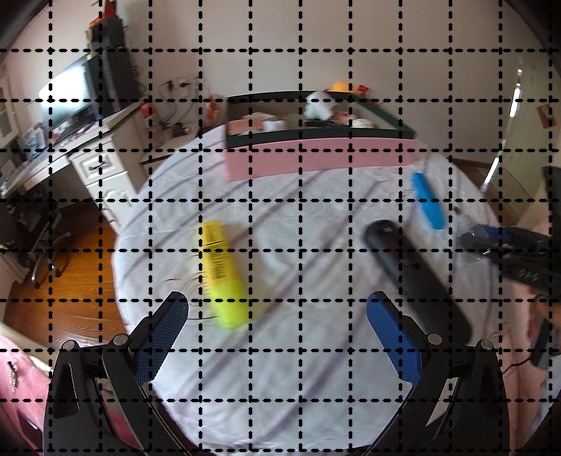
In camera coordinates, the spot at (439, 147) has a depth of 156cm.
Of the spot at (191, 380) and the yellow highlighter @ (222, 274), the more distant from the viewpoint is the yellow highlighter @ (222, 274).
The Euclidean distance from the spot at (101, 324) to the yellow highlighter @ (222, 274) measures 116cm.
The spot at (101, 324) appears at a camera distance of 77cm.
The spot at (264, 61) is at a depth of 99cm.
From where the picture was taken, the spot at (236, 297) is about 15cm away.
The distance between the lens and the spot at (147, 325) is 7cm.
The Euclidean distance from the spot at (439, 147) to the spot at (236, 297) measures 234cm.
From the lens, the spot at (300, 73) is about 107cm away.
